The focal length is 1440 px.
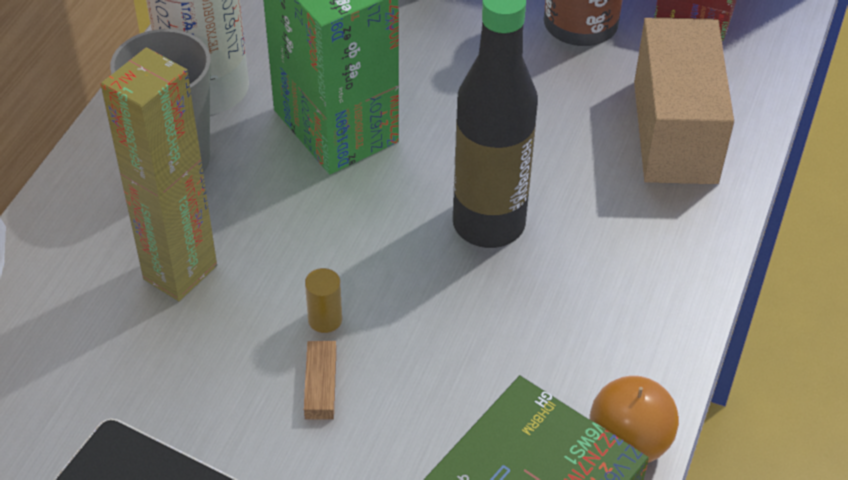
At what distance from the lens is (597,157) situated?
48.02 inches

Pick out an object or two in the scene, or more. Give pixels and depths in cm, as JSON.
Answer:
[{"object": "cylinder", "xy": [323, 300], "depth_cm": 106.6}, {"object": "block", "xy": [320, 380], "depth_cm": 105.3}]

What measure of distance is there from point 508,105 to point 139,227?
11.33 inches

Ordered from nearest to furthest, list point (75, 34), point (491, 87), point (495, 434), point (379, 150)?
point (495, 434) < point (491, 87) < point (379, 150) < point (75, 34)

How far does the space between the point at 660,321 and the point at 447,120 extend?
27.0cm

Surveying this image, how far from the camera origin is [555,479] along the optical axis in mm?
936

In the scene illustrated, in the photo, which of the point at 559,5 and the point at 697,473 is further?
the point at 697,473

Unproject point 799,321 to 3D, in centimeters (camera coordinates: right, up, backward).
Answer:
(53.5, -11.6, -205.6)

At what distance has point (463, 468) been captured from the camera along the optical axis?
0.941 metres

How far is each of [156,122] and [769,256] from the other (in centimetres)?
95.4

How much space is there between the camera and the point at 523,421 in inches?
37.98

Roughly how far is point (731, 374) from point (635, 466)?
0.999 metres

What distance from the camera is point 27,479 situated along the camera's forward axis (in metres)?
1.012

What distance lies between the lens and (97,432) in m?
1.028

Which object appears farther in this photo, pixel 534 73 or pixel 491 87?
pixel 534 73

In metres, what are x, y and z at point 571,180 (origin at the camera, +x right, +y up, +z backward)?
(0.123, 0.050, -1.202)

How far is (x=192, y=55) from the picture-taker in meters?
1.159

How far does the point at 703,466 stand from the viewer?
1899 mm
